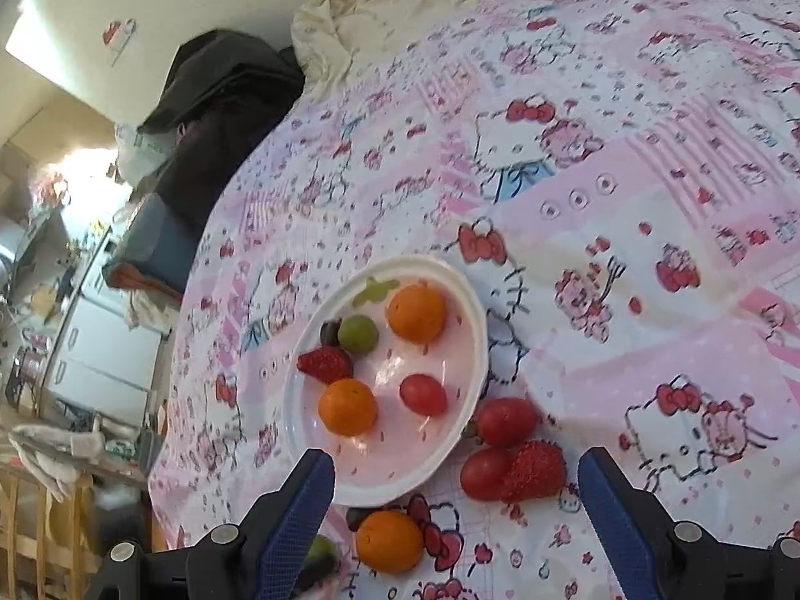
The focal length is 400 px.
Which is farther out, the strawberry at <537, 472> or the cream sheet at <345, 30>?
The cream sheet.
Is the strawberry at <537, 472> more than 1 centimetre wide, edge to edge?
Yes.
Who is nearer to the camera, the green fruit at <356, 333> or the cherry tomato at <423, 394>?
The cherry tomato.
how wide the green fruit at <356, 333> is? No need to be exact. Say it as you would aloud.
Four centimetres.
How broad is the cherry tomato at <423, 394>? No need to be exact. Say it as you would aloud.
Three centimetres.
